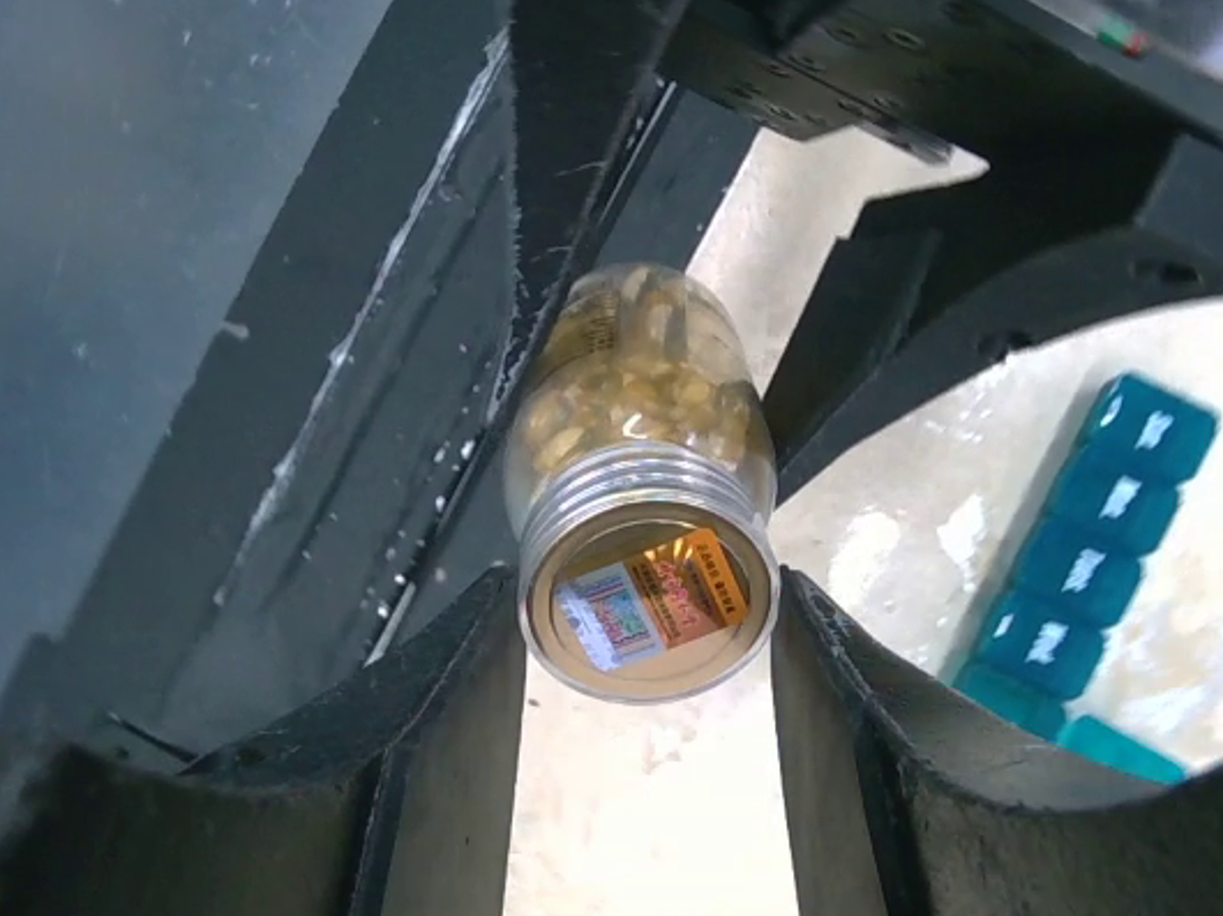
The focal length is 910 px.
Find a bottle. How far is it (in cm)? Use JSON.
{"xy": [638, 460], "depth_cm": 13.8}
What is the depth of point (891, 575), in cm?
34.6
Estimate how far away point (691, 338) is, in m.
0.18
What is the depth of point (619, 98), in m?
0.12
